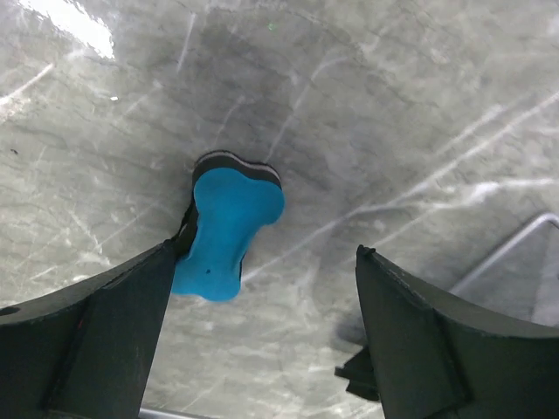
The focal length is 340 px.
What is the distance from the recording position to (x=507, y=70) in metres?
0.143

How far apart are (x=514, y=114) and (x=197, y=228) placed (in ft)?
0.499

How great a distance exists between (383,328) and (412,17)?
11.4 cm

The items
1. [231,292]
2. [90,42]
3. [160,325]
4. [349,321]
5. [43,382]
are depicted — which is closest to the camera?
[43,382]

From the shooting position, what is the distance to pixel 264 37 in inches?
4.83

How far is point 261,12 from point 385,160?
83mm

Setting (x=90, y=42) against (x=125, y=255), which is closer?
(x=90, y=42)

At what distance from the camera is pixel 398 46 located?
0.131 m

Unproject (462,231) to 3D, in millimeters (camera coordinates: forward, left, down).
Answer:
(195, -106, 12)

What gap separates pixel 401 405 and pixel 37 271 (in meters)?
0.173

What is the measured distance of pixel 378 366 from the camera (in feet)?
0.397

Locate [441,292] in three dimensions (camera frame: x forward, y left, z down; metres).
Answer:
(0.096, -0.046, 0.023)

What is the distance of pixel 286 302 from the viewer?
0.208 m

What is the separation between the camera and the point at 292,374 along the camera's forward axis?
0.846 ft

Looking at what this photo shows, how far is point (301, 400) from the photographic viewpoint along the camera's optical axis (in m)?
0.284

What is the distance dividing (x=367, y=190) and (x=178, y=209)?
0.091 m

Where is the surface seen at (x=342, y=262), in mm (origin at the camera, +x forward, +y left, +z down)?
(195, -37, 29)

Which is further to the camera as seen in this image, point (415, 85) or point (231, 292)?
point (231, 292)

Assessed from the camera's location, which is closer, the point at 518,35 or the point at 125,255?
the point at 518,35

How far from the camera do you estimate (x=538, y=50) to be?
0.140 meters

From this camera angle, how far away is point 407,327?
0.313ft

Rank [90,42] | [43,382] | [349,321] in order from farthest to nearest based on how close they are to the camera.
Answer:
[349,321], [90,42], [43,382]

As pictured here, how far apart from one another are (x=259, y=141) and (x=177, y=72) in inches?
1.64
